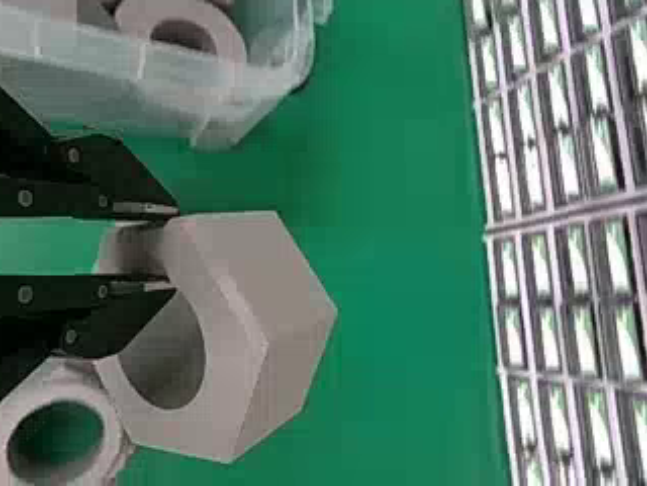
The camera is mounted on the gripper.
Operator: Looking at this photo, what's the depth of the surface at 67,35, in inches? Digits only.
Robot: 9.0
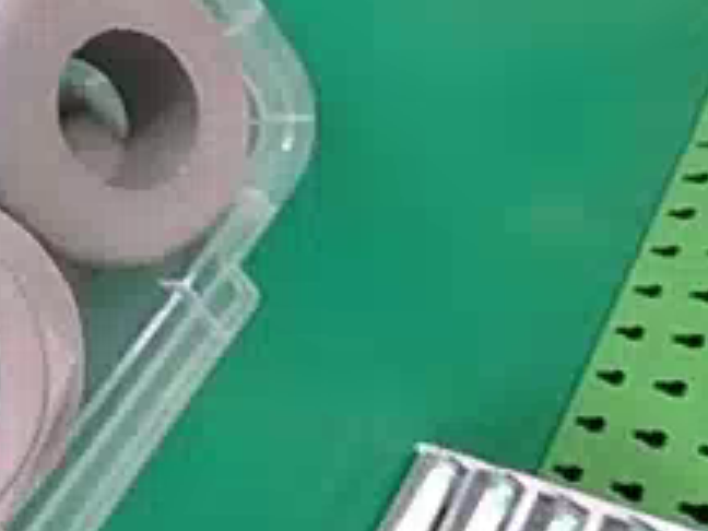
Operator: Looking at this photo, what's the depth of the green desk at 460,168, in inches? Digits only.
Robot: 22.1
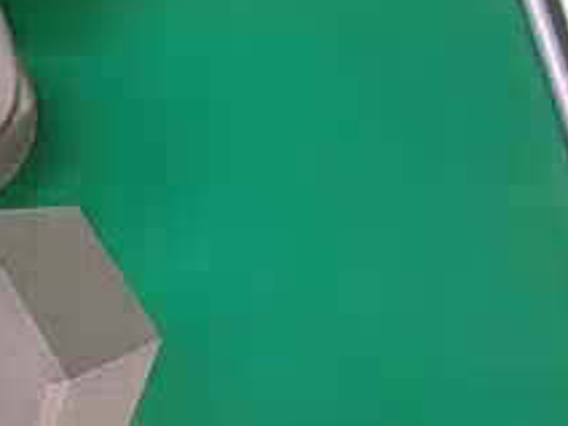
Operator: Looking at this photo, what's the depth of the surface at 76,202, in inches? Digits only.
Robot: 11.7
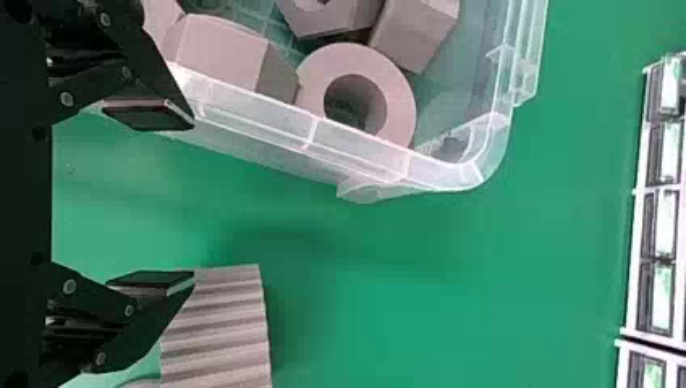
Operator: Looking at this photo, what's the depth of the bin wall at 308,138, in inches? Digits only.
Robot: 6.4
